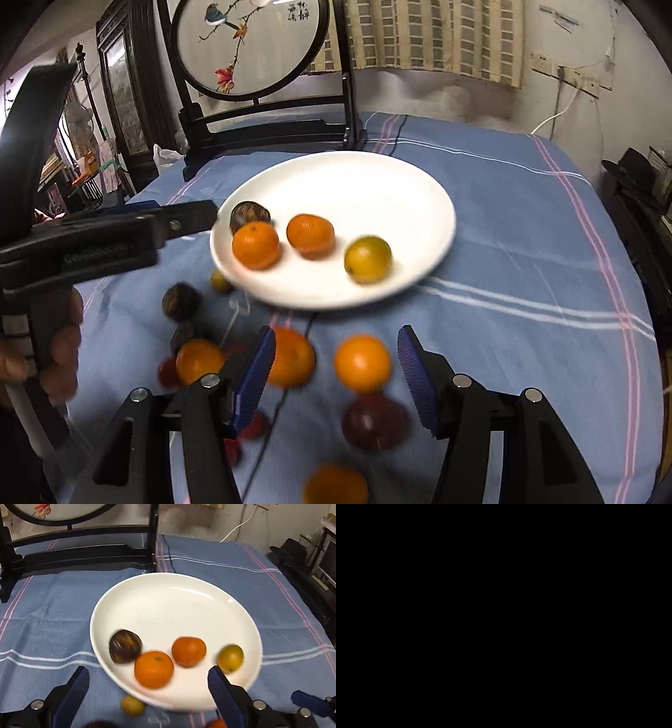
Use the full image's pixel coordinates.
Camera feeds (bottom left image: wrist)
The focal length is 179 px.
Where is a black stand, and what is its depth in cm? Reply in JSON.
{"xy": [69, 547], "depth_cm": 33.3}
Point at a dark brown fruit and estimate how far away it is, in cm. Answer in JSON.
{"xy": [125, 650], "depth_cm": 21.3}
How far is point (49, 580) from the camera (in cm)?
34.5
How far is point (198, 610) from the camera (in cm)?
31.0
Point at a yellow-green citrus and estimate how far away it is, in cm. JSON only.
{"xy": [230, 658], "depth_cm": 20.6}
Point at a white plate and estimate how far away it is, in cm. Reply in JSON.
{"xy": [179, 594], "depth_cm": 32.6}
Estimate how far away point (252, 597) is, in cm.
36.9
